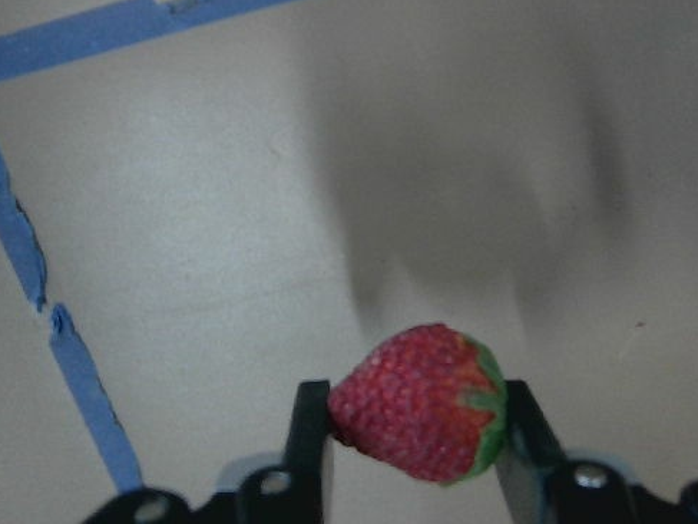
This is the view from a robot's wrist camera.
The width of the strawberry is 3.3 centimetres.
